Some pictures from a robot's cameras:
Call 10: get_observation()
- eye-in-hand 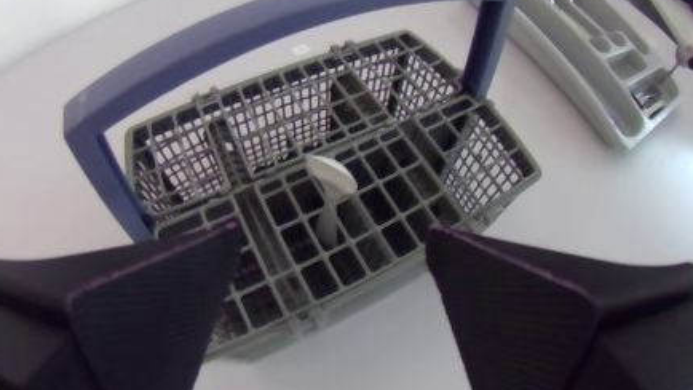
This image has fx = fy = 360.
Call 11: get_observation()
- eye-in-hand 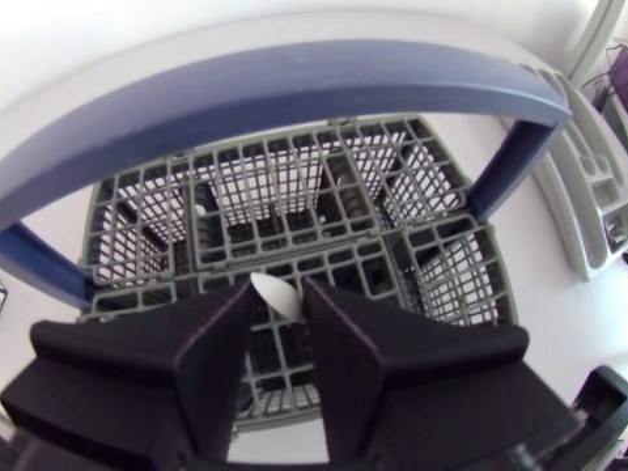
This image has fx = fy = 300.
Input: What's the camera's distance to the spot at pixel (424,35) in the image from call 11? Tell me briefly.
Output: I'd estimate 44.4 centimeters.
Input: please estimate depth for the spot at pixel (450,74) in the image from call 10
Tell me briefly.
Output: Estimated at 23.3 centimeters.
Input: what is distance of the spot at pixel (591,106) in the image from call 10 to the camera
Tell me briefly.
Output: Roughly 35.4 centimeters from the viewpoint.
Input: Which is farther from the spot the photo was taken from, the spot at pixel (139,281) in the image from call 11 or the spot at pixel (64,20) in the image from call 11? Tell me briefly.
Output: The spot at pixel (64,20) in the image from call 11 is further.
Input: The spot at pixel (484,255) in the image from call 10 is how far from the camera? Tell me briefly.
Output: The camera is 7.7 centimeters from the spot at pixel (484,255) in the image from call 10.
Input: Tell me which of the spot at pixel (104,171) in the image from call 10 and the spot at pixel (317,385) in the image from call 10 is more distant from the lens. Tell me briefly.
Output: Farther: the spot at pixel (317,385) in the image from call 10
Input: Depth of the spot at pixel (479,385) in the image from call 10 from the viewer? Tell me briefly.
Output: I'd estimate 7.9 centimeters.
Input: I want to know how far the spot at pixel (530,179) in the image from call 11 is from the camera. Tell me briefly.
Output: Looks like 32.3 centimeters.
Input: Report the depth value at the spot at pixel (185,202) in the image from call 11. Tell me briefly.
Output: I'd say 14.4 centimeters.
